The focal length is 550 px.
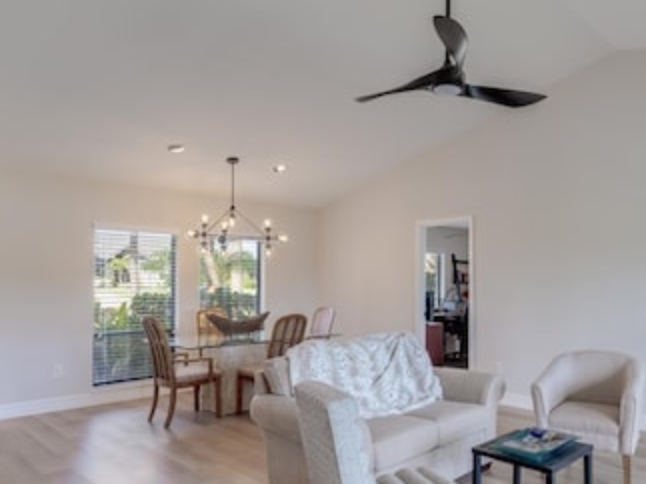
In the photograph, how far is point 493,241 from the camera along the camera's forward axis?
5752mm

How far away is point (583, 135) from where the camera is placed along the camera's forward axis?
4.95m

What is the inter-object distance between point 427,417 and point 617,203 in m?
2.79

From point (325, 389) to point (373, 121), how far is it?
388 cm

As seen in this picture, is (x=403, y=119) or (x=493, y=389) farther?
(x=403, y=119)

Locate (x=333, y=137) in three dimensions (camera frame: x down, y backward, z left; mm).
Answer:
(-1080, -5915, -154)

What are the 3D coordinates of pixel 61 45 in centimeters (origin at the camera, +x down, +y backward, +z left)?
(-125, -402, 162)

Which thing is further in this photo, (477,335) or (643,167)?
(477,335)

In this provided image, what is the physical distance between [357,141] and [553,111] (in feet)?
6.78

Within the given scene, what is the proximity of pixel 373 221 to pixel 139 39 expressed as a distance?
3.97 m

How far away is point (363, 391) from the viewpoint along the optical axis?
11.8 ft

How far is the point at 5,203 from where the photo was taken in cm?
608

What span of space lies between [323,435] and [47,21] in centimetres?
309

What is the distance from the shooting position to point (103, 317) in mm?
6645

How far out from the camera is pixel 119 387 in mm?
6646

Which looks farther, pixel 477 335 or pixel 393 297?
pixel 393 297

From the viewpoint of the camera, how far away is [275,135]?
18.7 feet

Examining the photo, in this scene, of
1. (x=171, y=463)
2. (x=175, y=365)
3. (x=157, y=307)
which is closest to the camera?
(x=171, y=463)

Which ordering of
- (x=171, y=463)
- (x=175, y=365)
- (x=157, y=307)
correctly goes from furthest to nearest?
(x=157, y=307), (x=175, y=365), (x=171, y=463)

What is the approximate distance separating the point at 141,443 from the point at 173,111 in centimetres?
279

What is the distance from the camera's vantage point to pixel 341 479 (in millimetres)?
2004

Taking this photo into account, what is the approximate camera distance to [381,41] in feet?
14.0

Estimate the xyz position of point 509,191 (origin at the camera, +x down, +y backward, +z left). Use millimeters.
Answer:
(-538, -5615, -1980)
